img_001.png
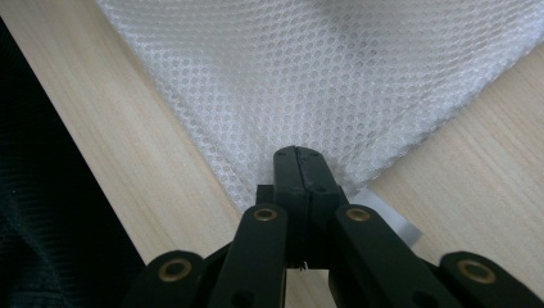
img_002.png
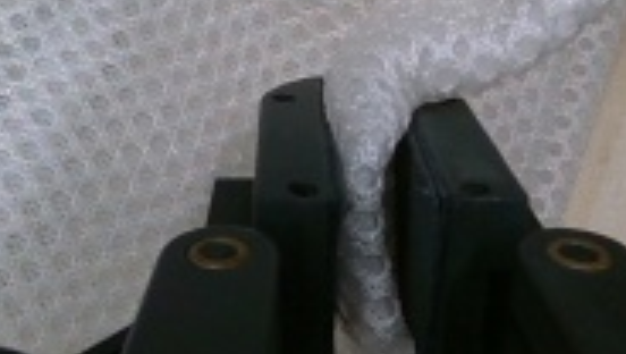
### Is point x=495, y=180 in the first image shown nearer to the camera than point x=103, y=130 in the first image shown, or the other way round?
point x=495, y=180 in the first image shown

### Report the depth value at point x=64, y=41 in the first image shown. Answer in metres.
0.140

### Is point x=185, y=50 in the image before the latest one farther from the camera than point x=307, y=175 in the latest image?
yes

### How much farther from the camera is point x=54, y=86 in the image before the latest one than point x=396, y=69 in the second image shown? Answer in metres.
0.049

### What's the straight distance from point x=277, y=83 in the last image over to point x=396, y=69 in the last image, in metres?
0.025

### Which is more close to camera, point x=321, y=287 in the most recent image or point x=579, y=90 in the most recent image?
point x=321, y=287 in the most recent image

